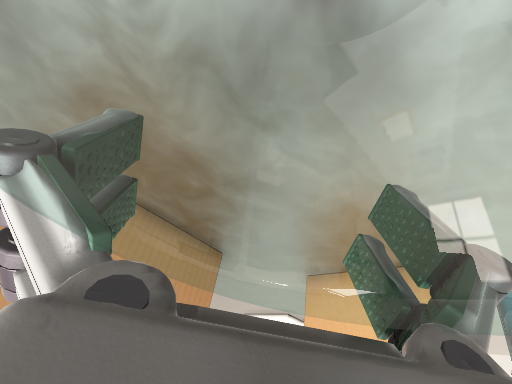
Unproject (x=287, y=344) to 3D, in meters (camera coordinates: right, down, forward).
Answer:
(0.004, 0.021, 0.036)

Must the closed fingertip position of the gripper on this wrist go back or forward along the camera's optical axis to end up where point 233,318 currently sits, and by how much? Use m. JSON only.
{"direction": "back", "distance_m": 0.086}

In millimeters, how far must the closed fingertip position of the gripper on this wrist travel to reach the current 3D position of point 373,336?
353

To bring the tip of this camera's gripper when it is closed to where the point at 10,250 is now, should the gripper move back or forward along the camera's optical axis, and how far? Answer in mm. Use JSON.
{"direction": "back", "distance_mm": 57}

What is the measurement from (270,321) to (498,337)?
855 mm

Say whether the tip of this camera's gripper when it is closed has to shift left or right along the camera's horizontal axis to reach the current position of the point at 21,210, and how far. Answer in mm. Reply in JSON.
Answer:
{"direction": "left", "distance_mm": 47}

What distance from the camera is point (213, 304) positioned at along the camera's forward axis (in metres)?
0.837

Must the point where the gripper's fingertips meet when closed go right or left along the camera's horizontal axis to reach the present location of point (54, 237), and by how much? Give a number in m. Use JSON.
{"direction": "left", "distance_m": 0.037}

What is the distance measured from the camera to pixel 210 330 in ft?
0.113

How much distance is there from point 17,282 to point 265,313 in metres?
0.828

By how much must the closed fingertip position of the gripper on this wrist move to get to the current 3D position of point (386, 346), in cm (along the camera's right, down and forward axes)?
(2.2, 2.4, -8.2)

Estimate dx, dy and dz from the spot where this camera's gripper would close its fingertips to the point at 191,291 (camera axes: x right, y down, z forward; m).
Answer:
(-0.099, 0.148, 0.275)

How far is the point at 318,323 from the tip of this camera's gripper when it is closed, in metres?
0.381

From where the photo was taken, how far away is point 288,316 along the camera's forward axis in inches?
29.88

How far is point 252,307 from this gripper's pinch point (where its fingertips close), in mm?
734

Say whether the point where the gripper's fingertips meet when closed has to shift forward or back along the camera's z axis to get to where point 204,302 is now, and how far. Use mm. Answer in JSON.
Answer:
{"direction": "forward", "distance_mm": 288}

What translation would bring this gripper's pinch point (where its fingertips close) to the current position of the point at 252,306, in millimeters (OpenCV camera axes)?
(-11, 329, 642)

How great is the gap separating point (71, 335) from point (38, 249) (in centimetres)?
2.5

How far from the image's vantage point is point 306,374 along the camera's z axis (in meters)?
0.033

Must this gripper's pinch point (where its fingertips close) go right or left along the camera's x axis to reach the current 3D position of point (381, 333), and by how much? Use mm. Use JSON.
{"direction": "right", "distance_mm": 49}
